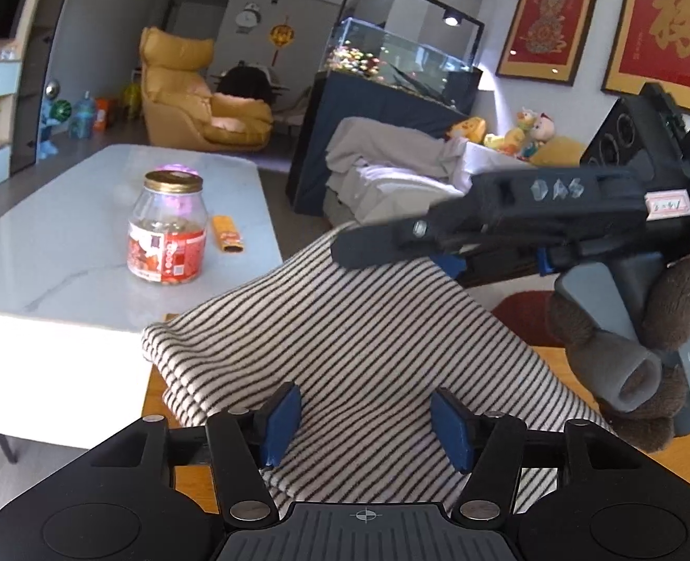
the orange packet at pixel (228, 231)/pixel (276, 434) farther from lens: The orange packet at pixel (228, 231)
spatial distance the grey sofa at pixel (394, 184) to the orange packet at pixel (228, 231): 38.3 inches
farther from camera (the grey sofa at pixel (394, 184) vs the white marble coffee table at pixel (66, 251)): The grey sofa
